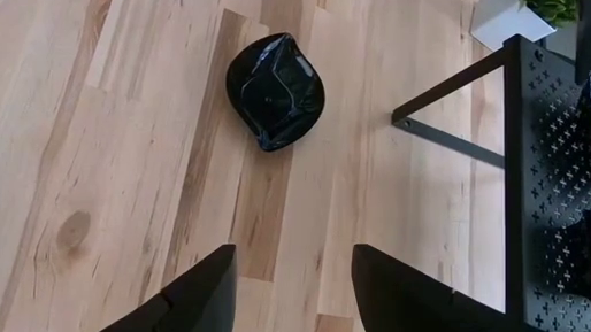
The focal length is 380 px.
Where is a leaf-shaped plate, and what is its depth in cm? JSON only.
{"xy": [276, 91], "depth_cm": 30.8}
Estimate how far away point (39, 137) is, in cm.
25.8
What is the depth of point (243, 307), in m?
0.29
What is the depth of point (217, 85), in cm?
31.9
